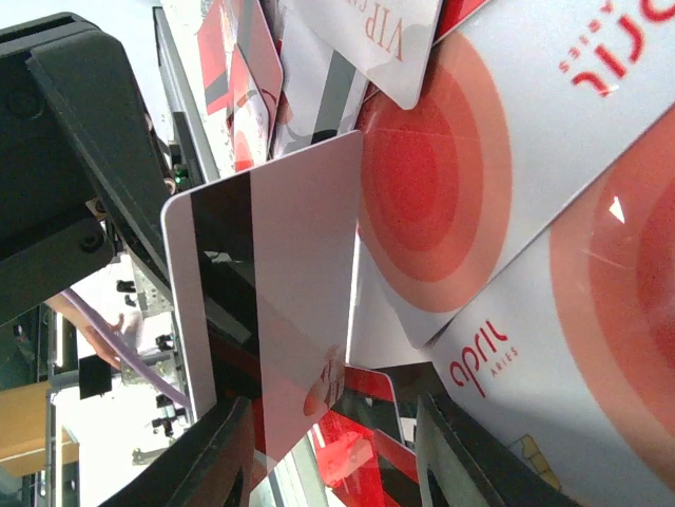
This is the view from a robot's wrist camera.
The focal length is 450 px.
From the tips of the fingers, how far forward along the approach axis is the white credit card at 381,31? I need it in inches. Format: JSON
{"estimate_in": 1.0}

